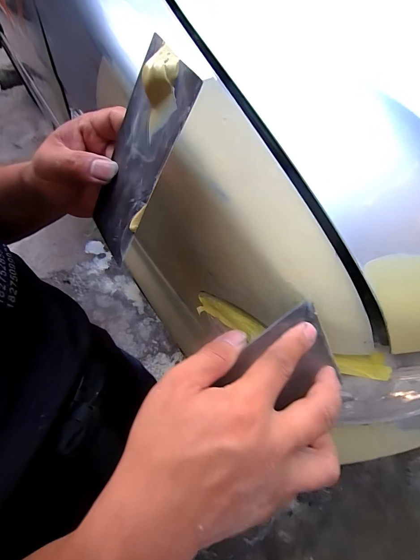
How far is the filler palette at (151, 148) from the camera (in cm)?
19.3
